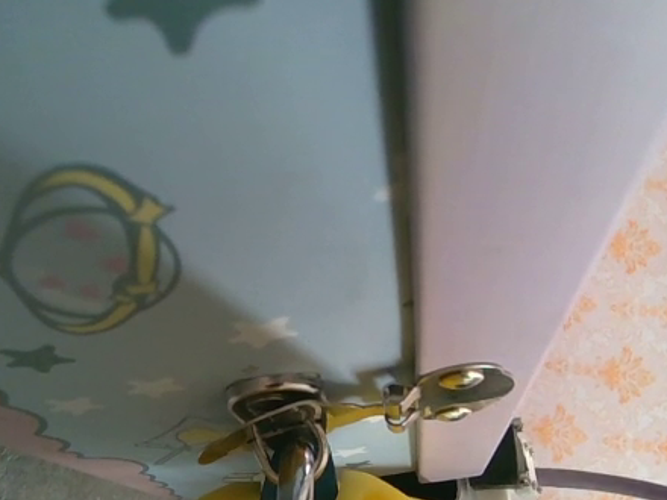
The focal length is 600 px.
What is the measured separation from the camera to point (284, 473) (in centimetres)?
6.7

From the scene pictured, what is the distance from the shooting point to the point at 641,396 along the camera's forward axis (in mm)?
641

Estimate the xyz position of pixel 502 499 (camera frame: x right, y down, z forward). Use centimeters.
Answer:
(5.5, 8.1, 19.2)

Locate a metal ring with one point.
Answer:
(273, 390)

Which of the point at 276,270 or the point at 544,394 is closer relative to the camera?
the point at 276,270

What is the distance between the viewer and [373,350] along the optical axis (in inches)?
2.82

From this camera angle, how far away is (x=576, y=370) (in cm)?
65.9

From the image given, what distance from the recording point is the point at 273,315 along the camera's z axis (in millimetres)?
62

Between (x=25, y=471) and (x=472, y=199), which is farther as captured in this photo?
(x=25, y=471)

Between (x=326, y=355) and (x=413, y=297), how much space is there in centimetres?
1.4

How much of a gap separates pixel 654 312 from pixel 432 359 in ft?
2.212

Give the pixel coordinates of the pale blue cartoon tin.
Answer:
(84, 112)

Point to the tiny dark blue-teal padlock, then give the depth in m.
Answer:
(297, 467), 0.067 m

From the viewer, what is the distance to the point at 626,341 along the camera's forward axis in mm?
658

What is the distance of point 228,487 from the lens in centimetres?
8.4

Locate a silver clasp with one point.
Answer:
[460, 385]

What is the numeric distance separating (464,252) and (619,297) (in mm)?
685

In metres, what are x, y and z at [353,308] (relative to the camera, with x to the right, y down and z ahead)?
(0.002, 0.006, 0.063)

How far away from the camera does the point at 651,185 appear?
696 millimetres

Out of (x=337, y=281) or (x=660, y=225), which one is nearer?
(x=337, y=281)
